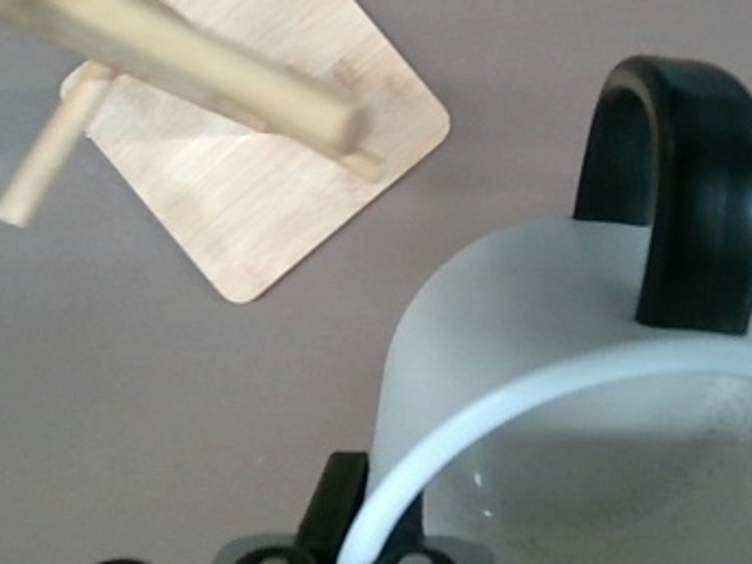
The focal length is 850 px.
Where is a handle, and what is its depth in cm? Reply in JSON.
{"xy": [674, 162], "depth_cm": 11.4}
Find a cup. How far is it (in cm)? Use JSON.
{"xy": [569, 326], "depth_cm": 12.4}
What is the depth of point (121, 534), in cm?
47.7
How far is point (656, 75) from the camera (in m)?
0.126
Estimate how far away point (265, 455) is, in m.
0.478
